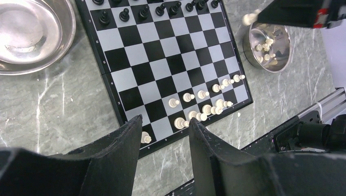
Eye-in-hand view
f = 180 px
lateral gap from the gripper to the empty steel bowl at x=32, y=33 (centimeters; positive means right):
-18.9
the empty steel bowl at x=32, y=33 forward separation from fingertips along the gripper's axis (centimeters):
14.0
